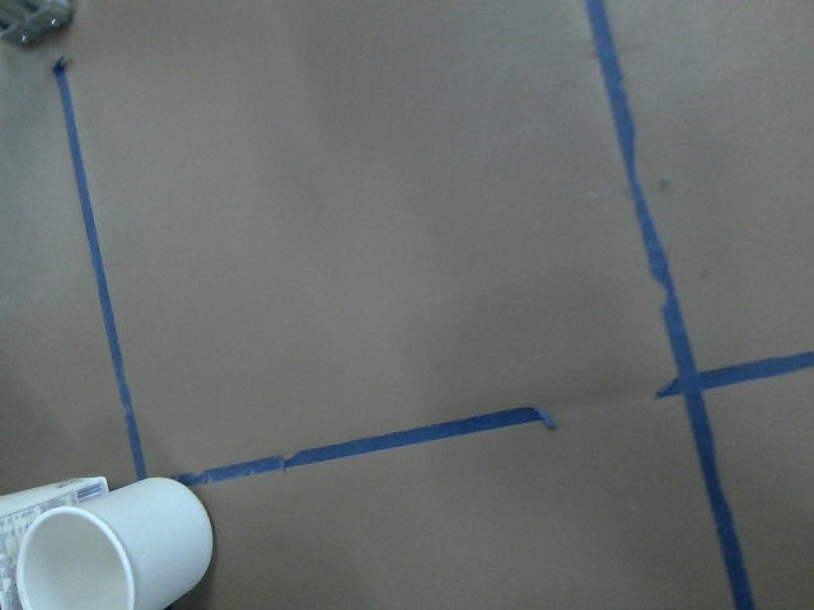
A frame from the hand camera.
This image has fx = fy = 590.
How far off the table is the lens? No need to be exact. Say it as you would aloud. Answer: Three hundred sixty-one millimetres.
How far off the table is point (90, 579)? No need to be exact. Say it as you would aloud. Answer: Fifty-five millimetres.
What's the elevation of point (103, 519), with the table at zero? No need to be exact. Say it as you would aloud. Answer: Eighty-two millimetres.
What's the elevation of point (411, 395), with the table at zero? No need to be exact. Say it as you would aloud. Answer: Zero millimetres.
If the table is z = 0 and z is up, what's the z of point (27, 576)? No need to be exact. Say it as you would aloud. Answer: Eighty-four millimetres.
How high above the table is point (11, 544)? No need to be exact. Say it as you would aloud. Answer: Seventy-nine millimetres.
